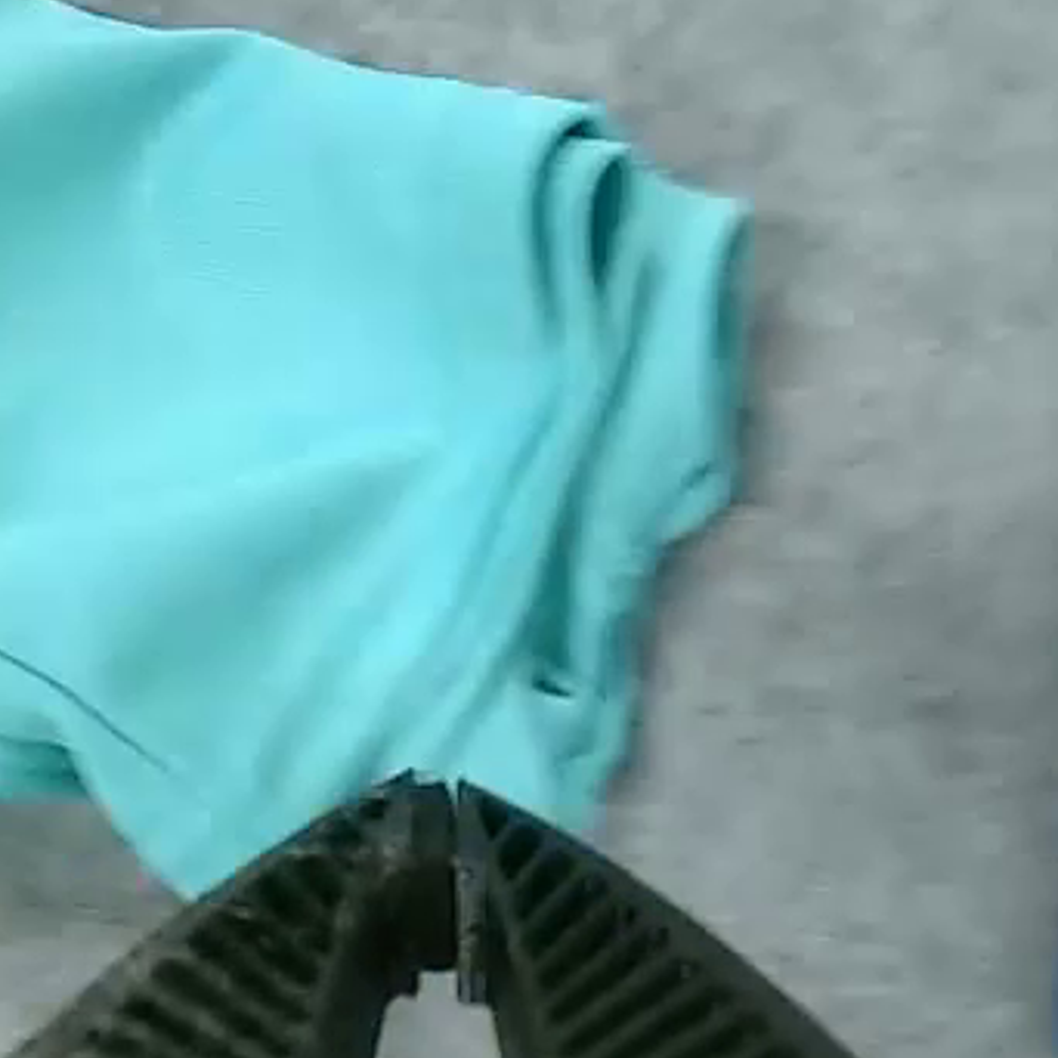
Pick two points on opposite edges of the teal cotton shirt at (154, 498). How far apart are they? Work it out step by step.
Real size ≈ 13.4 cm
Edges: (83, 793), (265, 38)
Size in the image = √((265 - 83)² + (793 - 38)²) = 777 px
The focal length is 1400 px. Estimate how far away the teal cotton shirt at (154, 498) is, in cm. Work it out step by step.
Depth = focal length × real size / size in the image = 1400 × 13.4 / 777 = 24.1 cm
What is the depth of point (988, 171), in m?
0.271
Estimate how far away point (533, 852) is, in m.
0.127
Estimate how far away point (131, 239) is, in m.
0.246
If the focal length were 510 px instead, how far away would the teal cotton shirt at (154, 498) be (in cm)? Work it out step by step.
Depth = focal length × real size / size in the image = 510 × 13.4 / 777 = 8.8 cm
